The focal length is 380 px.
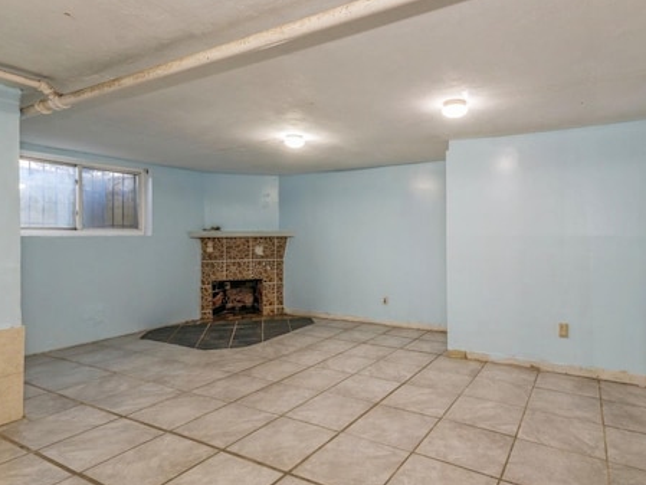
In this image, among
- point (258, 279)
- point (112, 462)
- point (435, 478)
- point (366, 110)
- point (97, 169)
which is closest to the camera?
point (435, 478)

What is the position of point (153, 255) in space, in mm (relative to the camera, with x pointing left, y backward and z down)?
(2229, -5504, 176)

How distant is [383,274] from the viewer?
17.6ft

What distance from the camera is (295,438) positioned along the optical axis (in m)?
2.37

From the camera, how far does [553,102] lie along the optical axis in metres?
2.59

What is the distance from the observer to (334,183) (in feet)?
19.0

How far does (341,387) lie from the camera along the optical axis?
10.3 ft

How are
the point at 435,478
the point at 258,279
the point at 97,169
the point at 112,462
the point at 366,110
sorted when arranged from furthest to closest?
the point at 258,279, the point at 97,169, the point at 366,110, the point at 112,462, the point at 435,478

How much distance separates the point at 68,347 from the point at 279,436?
3.42 m

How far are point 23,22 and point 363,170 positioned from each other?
4066 millimetres

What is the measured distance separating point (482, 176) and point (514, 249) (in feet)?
2.60

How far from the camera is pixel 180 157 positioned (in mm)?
4974

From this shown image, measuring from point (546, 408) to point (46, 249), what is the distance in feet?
16.8

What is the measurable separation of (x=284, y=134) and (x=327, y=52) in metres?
1.76

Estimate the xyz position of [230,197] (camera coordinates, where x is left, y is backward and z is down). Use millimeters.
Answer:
(1389, -6251, -701)

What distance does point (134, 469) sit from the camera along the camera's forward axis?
7.11 feet

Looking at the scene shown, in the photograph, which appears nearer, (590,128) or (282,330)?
(590,128)

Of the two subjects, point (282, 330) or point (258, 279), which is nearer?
point (282, 330)

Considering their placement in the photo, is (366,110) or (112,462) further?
(366,110)

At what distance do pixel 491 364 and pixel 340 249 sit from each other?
284cm

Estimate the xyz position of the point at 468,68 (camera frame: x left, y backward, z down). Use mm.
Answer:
(-860, -2131, -1019)

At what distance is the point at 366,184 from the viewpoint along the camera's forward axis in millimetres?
5498

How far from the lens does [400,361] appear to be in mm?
3733
